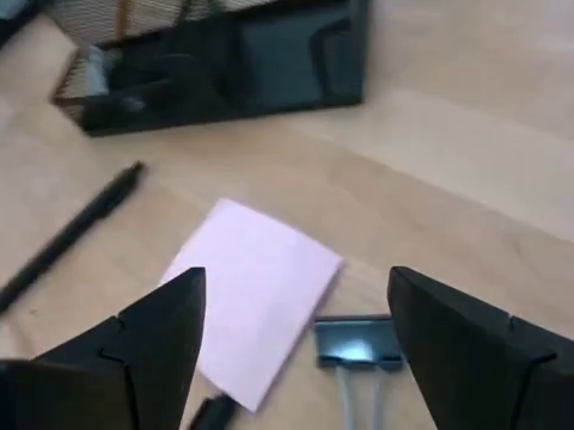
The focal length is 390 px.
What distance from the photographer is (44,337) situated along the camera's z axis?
203 mm

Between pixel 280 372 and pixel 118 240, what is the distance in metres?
0.126

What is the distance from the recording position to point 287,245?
0.594ft

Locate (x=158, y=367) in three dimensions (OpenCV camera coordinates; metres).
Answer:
(-0.023, 0.028, 0.068)

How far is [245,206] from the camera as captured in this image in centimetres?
20.6

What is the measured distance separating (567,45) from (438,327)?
0.185 metres

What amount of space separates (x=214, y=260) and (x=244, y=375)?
5.6cm

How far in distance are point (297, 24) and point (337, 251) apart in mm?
171

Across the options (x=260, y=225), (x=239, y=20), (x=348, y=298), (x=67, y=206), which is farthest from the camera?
(x=239, y=20)

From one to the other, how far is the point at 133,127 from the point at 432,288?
23.4 cm

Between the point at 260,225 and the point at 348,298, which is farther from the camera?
the point at 260,225

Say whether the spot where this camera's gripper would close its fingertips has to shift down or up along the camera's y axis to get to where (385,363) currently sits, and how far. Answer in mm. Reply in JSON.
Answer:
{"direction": "down", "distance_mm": 36}

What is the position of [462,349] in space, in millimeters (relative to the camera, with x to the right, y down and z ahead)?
(33, 26, 76)

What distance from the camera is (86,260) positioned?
0.222 m

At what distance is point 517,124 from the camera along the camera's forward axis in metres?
0.183

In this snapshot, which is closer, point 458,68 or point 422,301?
point 422,301

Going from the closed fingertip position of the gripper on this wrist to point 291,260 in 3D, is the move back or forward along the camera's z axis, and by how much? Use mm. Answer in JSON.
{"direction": "forward", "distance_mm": 67}

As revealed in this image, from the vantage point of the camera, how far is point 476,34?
0.712 ft

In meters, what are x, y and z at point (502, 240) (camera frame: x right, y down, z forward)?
(0.086, 0.010, 0.160)

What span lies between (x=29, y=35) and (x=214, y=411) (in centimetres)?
45.9

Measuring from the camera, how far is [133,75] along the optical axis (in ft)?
0.864

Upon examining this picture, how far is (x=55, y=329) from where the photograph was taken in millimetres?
204

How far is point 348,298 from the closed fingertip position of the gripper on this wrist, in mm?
64

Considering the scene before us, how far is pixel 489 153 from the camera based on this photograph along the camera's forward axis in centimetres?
18.0

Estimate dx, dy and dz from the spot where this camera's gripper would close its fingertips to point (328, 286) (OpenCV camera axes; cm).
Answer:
(1.5, 1.2, 5.9)

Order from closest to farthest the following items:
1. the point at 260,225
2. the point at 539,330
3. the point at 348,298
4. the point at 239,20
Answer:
the point at 539,330, the point at 348,298, the point at 260,225, the point at 239,20

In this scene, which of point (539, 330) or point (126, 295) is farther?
point (126, 295)
